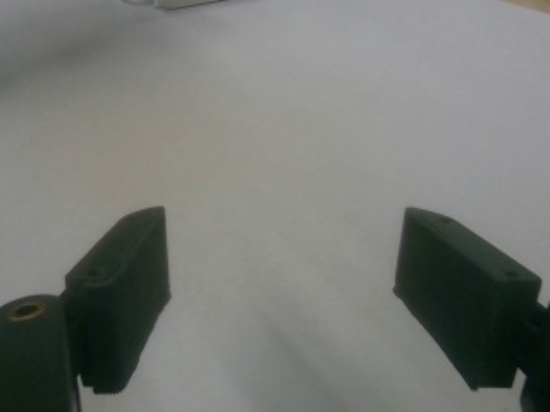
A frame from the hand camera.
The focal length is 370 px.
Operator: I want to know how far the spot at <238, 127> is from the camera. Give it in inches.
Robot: roughly 10.3 inches
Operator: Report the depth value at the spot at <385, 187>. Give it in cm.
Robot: roughly 22.6 centimetres
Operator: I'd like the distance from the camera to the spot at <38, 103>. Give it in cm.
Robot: roughly 28.7 centimetres
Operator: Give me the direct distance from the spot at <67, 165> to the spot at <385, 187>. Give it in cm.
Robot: roughly 20.6 centimetres
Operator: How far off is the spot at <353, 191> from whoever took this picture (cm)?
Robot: roughly 22.4 centimetres
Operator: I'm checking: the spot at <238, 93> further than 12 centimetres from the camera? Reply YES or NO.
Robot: YES
